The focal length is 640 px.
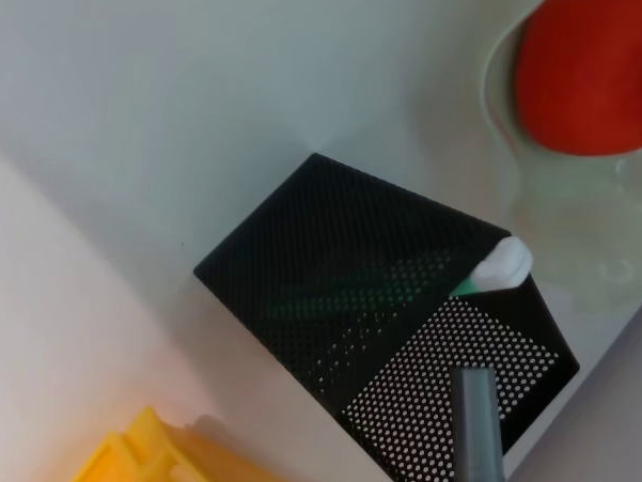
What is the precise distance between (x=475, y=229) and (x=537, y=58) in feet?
0.441

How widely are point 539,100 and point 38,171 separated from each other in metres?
0.210

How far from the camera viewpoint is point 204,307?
0.266 metres

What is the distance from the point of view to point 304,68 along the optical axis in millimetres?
255

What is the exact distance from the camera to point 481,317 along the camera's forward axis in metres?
0.251

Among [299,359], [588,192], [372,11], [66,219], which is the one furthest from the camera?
[588,192]

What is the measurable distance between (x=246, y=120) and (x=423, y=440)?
0.136m

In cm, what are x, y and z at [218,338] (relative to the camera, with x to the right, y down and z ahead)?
(-4.3, 4.1, 27.4)

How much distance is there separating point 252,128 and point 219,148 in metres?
0.015

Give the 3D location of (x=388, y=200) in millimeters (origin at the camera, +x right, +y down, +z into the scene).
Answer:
(23, -14, 221)

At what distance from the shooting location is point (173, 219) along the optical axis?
0.247m

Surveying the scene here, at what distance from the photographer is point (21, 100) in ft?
0.685

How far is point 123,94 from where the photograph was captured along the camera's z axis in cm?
22.4

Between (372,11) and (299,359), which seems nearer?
(299,359)

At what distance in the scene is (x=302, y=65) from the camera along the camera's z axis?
0.254 metres

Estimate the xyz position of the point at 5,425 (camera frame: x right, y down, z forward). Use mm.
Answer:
(-116, 68, 239)

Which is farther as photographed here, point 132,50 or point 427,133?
point 427,133

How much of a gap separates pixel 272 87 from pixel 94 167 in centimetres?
7.3

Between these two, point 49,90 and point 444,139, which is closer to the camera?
point 49,90

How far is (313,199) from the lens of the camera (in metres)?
0.246

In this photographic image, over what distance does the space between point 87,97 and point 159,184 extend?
0.129 ft

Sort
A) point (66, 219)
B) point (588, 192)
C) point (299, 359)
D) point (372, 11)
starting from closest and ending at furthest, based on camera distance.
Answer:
point (299, 359)
point (66, 219)
point (372, 11)
point (588, 192)

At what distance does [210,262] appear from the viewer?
0.256 metres
